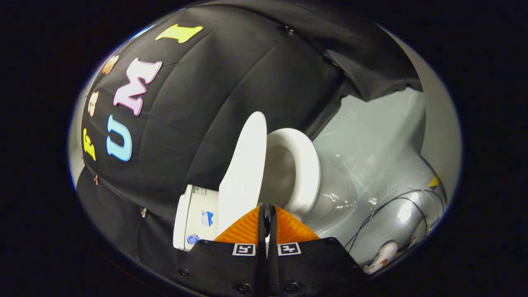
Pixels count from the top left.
- Check whether the distance from the camera to the grey glossy floor at (371, 140) is below 10 inches. (yes/no)
- No.
- Could you estimate how far pixel (165, 174) is from the camera, in inches? A rough figure will do.
- About 28 inches.
- Pixel (195, 194) further away than pixel (282, 69)? (yes/no)
- No.
- Report the depth value at pixel (247, 57). (in inches) A rough figure will do.
- About 20 inches.
- what depth is pixel (183, 74) at
(in inches) A rough figure will do.
- About 18 inches.
- Could you tell me how far apart pixel (165, 174) and the grey glossy floor at (371, 140) really are, in inches? A rough figure will do.
- About 50 inches.
- What distance separates pixel (247, 57) from pixel (218, 65), in inches? A rough figure will do.
- About 6 inches.
